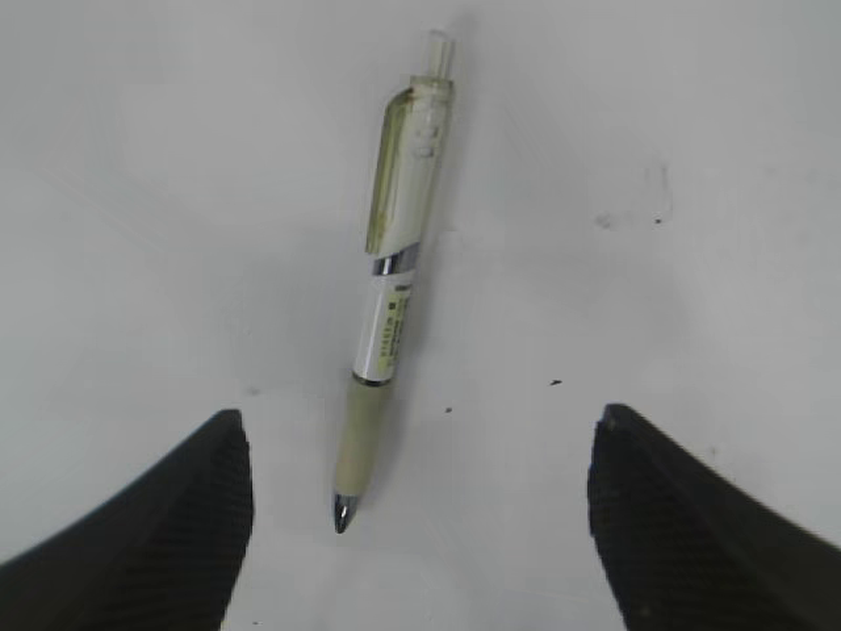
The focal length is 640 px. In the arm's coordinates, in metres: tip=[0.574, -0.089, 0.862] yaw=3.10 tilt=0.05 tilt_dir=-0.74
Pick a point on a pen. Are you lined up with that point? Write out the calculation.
Pen: at (418, 111)
Spot straight below the gripper: (421, 285)
Gap right in the image ≈ -0.001 m
Gap up in the image ≈ 0.049 m
Image right, in the arm's axes = (cos(yaw), sin(yaw)) = (cos(3.10), sin(3.10)) = (-0.999, 0.042)
Image up, in the arm's axes = (-sin(yaw), cos(yaw)) = (-0.042, -0.999)
Move = gap right * image right + gap up * image up = -0.001 * (-0.999, 0.042) + 0.049 * (-0.042, -0.999) = (-0.001, -0.049) m
Goal = tip + move = (0.574, -0.089) + (-0.001, -0.049) = (0.573, -0.138) m
Length of the move = sqrt((-0.001)^2 + (-0.049)^2) = 0.049 m
Lined up (within 0.02 m)? 0.049 >= 0.02, so no
